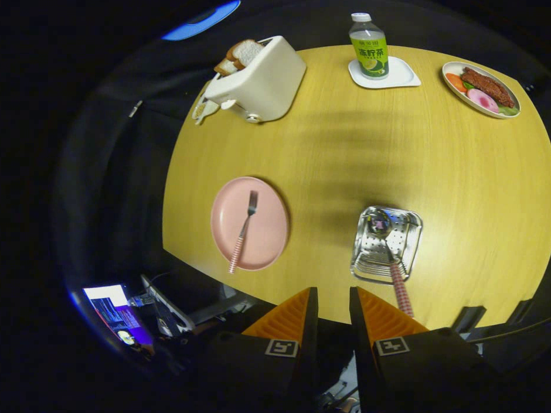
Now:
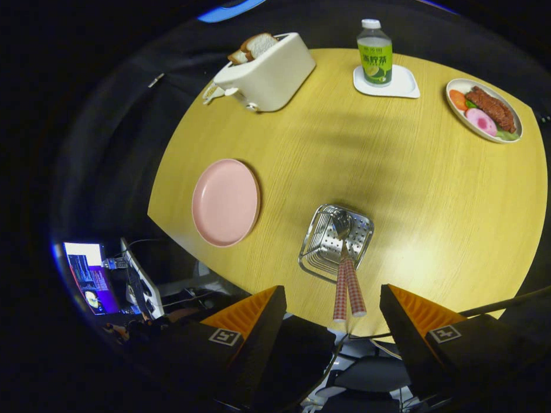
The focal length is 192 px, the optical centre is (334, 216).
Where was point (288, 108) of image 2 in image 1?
[291, 113]
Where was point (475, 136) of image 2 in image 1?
[482, 115]
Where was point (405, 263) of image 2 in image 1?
[450, 249]
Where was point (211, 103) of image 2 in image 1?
[204, 122]
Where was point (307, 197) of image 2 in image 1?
[337, 201]
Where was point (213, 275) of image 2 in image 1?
[242, 296]
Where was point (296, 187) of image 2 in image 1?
[323, 193]
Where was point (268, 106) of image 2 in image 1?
[270, 115]
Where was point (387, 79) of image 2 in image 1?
[385, 71]
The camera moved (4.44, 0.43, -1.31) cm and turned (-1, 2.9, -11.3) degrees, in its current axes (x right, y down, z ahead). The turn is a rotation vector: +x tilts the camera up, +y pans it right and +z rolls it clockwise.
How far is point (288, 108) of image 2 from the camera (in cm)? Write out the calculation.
In image 1: (291, 113)
Lens distortion: too large to triangulate
Estimated depth ~ 36.9 cm
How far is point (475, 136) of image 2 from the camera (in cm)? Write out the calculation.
In image 1: (482, 115)
Lens distortion: too large to triangulate
Estimated depth ~ 26.7 cm
